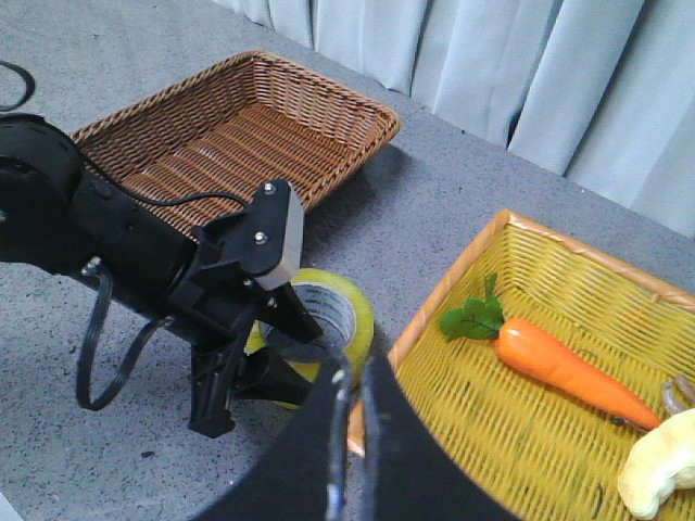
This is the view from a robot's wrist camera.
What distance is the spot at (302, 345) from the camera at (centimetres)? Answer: Roughly 47.1 cm
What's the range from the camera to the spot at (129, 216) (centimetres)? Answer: Roughly 28.4 cm
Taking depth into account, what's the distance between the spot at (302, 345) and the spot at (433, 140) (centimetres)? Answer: Roughly 35.1 cm
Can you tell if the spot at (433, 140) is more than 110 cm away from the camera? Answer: No
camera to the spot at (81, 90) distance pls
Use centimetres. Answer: Roughly 69.7 cm
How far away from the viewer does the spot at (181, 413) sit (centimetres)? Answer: Roughly 41.9 cm
